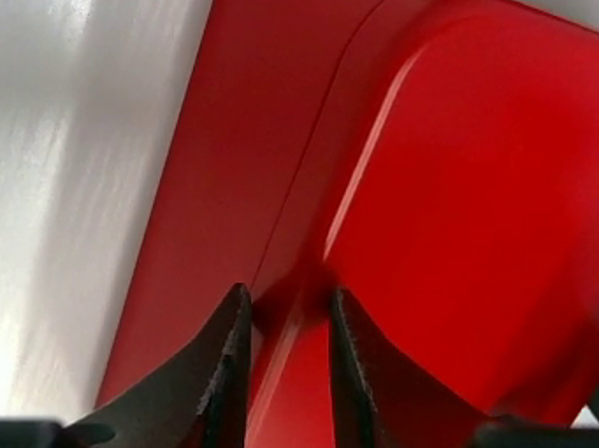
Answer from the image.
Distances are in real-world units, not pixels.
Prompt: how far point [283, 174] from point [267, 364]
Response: around 4.1 centimeters

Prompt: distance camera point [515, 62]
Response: around 13.8 centimeters

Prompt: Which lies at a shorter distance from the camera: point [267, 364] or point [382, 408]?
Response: point [382, 408]

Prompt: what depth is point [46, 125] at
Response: around 15.6 centimeters

